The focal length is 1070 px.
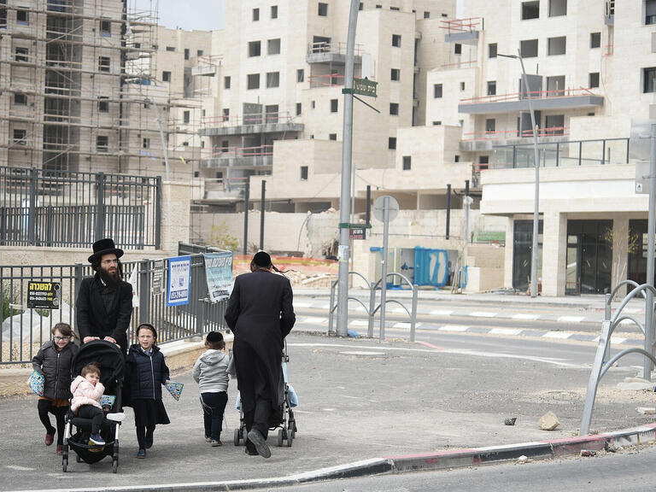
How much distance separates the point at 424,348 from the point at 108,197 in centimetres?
700

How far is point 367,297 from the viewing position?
4129 centimetres

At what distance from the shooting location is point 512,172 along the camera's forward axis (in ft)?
147

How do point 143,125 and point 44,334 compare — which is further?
point 143,125

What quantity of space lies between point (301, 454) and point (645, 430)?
3721mm

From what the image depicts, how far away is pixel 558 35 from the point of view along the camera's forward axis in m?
74.0

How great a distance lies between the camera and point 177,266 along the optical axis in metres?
15.7

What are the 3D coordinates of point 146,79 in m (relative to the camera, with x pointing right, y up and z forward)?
(-13.48, 12.34, 78.88)

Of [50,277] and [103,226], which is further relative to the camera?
[103,226]

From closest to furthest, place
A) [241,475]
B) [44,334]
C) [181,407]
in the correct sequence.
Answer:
1. [241,475]
2. [181,407]
3. [44,334]

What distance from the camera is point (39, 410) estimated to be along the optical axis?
9.20m

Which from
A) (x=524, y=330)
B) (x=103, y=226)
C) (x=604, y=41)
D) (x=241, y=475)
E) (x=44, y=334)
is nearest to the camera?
(x=241, y=475)

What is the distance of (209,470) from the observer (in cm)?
872

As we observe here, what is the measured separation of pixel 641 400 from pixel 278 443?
553cm

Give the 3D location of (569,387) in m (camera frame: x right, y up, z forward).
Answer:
(3.33, -1.95, 14.78)

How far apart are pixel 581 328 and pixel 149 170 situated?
55154 millimetres

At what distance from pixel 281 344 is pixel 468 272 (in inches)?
1618

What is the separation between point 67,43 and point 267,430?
6820 centimetres

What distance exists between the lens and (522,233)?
47331 mm

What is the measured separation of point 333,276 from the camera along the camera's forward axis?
2146 inches

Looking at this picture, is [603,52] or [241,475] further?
[603,52]

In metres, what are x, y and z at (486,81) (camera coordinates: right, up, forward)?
(11.87, 12.32, 80.06)

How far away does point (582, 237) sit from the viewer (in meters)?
45.6
